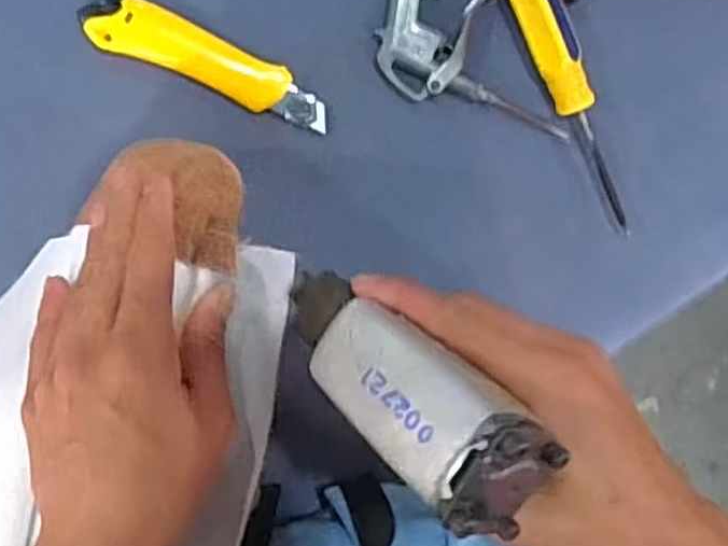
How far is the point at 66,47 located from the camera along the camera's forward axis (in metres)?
0.481

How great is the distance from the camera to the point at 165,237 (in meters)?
0.335

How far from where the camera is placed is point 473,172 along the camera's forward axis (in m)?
0.538

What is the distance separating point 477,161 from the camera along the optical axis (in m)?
0.536

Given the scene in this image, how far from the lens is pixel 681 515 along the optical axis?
316 millimetres

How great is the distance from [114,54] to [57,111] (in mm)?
52

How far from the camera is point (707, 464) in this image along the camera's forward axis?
137.0 centimetres

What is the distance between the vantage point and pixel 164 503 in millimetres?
308

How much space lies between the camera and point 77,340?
316 millimetres

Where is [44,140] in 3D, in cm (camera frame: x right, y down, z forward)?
(-20.5, -8.6, 49.2)

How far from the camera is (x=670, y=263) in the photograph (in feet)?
1.837

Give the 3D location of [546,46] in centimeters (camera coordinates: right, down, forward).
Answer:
(11.5, -14.6, 50.6)

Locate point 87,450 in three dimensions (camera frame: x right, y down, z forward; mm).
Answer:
(-106, 67, 305)
